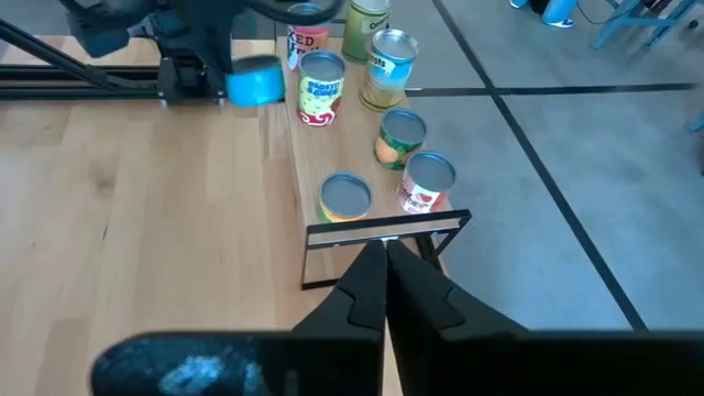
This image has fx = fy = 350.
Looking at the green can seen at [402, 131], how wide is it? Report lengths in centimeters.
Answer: About 5.7 centimeters
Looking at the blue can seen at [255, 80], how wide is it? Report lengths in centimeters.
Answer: About 5.8 centimeters
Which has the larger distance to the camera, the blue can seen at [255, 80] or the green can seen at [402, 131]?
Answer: The green can
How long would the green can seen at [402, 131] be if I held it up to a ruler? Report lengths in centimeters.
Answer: About 8.4 centimeters
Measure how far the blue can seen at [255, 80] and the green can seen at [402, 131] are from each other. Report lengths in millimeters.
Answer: About 198 millimeters
